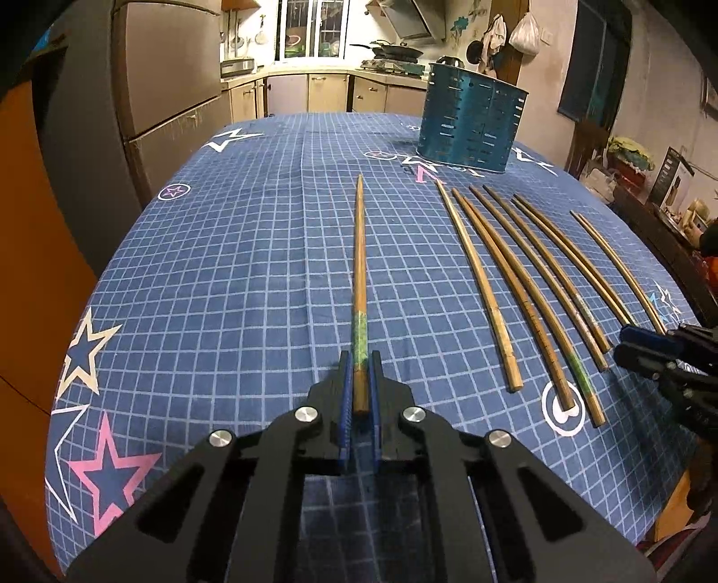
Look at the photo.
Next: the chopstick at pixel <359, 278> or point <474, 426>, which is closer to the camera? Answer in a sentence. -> Point <474, 426> is closer.
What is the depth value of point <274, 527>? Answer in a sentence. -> It's roughly 3.7 cm from the lens.
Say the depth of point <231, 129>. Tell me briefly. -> 43.4 cm or so.
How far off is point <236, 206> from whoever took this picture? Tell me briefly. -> Approximately 22.2 cm.
